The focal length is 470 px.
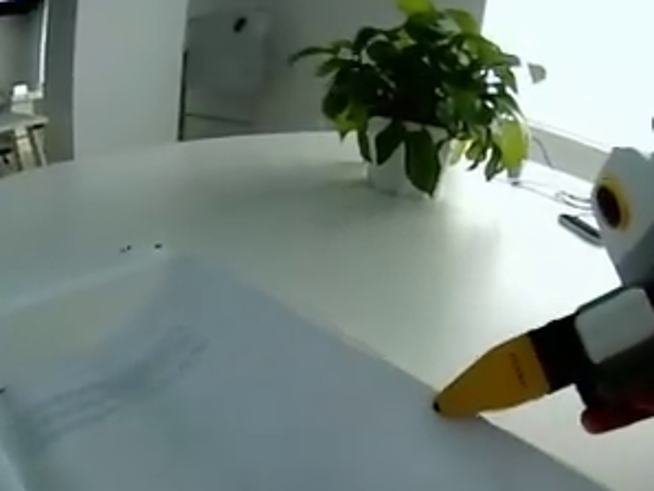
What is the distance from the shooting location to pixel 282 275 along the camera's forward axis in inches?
16.99

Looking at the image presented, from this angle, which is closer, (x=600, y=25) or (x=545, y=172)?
(x=545, y=172)

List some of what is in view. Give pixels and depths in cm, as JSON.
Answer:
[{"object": "leafy green plant", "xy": [426, 84], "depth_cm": 66.8}]

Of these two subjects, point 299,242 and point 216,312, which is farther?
point 299,242

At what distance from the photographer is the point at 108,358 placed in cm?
27.5

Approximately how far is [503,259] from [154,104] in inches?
105.67

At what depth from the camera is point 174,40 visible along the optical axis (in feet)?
8.600

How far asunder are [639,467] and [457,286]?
25.9 cm

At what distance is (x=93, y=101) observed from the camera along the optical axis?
93.17 inches

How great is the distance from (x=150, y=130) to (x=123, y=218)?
247.4 cm

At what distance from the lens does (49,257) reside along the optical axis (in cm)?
43.2

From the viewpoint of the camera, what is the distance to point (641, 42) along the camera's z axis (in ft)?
5.547

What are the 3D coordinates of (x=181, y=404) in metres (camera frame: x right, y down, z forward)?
(-0.084, 0.087, 0.242)

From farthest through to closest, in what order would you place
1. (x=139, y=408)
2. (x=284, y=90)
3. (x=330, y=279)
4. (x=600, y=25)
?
1. (x=284, y=90)
2. (x=600, y=25)
3. (x=330, y=279)
4. (x=139, y=408)

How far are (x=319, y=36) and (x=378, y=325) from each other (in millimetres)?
2738

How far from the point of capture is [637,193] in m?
0.184

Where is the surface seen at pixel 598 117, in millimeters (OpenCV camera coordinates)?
(1277, -700, 1922)

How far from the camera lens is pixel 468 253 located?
0.556 m
